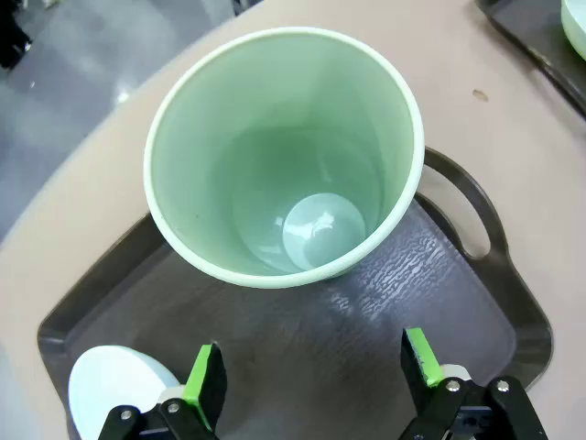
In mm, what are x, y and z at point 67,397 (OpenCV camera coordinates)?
(-198, 153, 223)

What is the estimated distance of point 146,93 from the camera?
29.0cm

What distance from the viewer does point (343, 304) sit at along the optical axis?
0.231 m

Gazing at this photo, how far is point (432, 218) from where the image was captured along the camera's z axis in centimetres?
23.2

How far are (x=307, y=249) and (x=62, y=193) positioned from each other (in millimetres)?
247

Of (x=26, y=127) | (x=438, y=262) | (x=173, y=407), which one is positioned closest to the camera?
(x=173, y=407)

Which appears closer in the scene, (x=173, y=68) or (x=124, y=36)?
(x=173, y=68)

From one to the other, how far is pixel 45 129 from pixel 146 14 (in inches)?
32.14

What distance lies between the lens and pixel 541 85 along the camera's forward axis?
0.866ft

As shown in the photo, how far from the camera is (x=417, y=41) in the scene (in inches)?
11.20

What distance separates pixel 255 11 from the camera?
0.305 meters

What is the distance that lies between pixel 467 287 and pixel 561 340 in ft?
0.423

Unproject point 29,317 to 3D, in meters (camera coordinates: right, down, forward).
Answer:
(-0.252, 0.088, 0.246)

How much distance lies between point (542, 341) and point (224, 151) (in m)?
0.258

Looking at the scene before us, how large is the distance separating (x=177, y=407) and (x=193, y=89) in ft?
0.361

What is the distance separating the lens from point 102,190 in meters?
0.270

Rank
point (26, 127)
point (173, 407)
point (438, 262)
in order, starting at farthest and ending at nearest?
point (26, 127), point (438, 262), point (173, 407)

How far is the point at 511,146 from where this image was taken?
0.255 m

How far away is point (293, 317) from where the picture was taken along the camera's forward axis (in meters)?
0.230

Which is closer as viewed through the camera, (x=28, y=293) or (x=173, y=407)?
(x=173, y=407)

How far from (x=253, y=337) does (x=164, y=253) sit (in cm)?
9.3

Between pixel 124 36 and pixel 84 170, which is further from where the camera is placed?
pixel 124 36

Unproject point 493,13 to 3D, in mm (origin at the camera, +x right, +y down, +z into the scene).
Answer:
(215, -224, 247)
